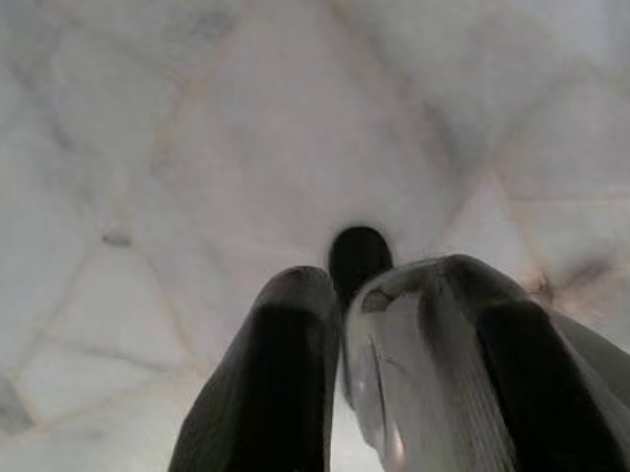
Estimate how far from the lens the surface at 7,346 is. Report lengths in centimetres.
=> Around 68.5 cm.
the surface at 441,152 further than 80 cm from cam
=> No.
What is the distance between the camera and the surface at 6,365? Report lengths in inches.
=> Around 27.0 in.
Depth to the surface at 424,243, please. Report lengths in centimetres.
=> Around 63.9 cm.
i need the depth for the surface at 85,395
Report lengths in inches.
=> Around 26.7 in.
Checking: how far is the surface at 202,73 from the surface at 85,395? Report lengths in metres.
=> Around 0.391 m.
